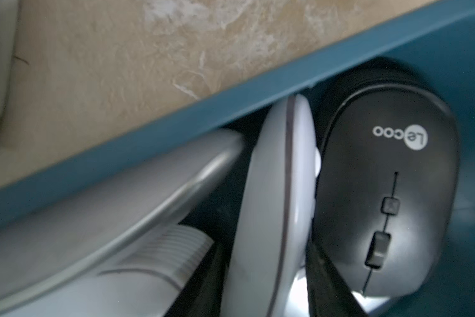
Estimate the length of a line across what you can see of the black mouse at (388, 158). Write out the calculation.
True size ≈ 9.5 cm
Opposite edges: (378, 297), (395, 71)
Size in pixels = √((395 − 378)² + (297 − 71)²) = 227 px
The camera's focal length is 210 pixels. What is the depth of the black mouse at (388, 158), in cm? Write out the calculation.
Depth = focal length × true size ÷ size in pixels = 210 × 9.5 ÷ 227 = 8.8 cm
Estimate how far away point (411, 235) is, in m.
0.09
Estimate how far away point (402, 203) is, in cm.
8.8
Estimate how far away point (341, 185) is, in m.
0.09
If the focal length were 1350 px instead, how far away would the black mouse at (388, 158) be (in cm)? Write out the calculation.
Depth = focal length × true size ÷ size in pixels = 1350 × 9.5 ÷ 227 = 56.5 cm
